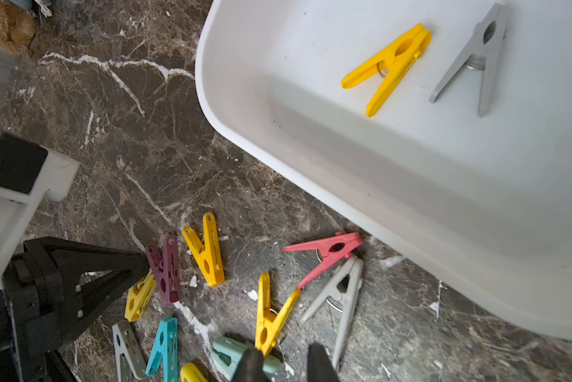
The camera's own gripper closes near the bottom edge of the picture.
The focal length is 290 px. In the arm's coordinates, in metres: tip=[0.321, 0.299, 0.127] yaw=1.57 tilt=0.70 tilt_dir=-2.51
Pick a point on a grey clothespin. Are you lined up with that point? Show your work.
Grey clothespin: at (478, 55)
Going straight down, the gripper lands at: (284, 362)
Offset right in the image ≈ 0.071 m
Offset up in the image ≈ 0.130 m
Image right, in the arm's axes = (cos(yaw), sin(yaw)) = (cos(1.57), sin(1.57)) = (0.001, 1.000)
Image up, in the arm's axes = (-sin(yaw), cos(yaw)) = (-1.000, 0.001)
Move = offset right × image right + offset up × image up = 0.071 × (0.001, 1.000) + 0.130 × (-1.000, 0.001) = (-0.130, 0.071) m
Goal = tip + move = (0.321, 0.299) + (-0.130, 0.071) = (0.191, 0.370) m
Length of the move = √((-0.130)² + 0.071²) = 0.148 m
Lined up (within 0.02 m)? 0.148 ≥ 0.02, so no
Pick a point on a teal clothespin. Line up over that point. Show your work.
Teal clothespin: at (164, 351)
Going straight down, the gripper lands at: (284, 362)
Offset right in the image ≈ -0.168 m
Offset up in the image ≈ -0.063 m, ignoring height (the point only appears above the landing spot because of the viewpoint)
Image right, in the arm's axes = (cos(yaw), sin(yaw)) = (cos(1.57), sin(1.57)) = (0.001, 1.000)
Image up, in the arm's axes = (-sin(yaw), cos(yaw)) = (-1.000, 0.001)
Move = offset right × image right + offset up × image up = -0.168 × (0.001, 1.000) + (-0.063) × (-1.000, 0.001) = (0.063, -0.168) m
Goal = tip + move = (0.321, 0.299) + (0.063, -0.168) = (0.384, 0.131) m
Length of the move = √(0.063² + (-0.168)²) = 0.179 m
Lined up already (within 0.02 m)? 0.179 ≥ 0.02, so no
